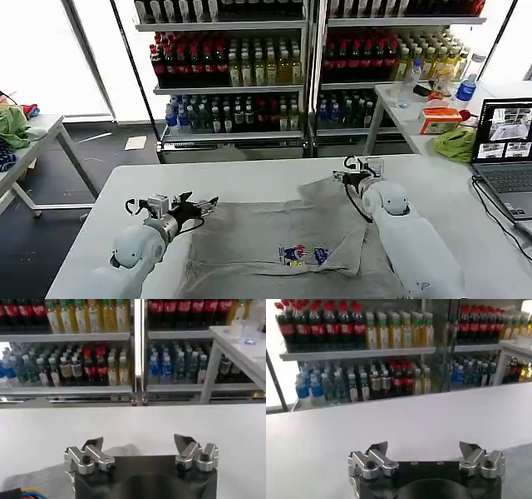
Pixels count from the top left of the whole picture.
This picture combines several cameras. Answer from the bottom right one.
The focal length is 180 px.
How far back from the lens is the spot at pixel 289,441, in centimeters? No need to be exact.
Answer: It's roughly 30 centimeters from the lens.
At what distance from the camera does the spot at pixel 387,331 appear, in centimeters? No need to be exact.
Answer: The spot at pixel 387,331 sits about 106 centimeters away.
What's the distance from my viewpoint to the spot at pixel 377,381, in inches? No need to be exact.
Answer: Roughly 46 inches.
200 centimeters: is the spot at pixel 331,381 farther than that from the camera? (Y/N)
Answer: N
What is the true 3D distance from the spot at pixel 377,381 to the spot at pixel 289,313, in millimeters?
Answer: Approximately 572 millimeters.
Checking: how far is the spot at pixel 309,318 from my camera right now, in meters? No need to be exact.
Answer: Around 0.95 meters.
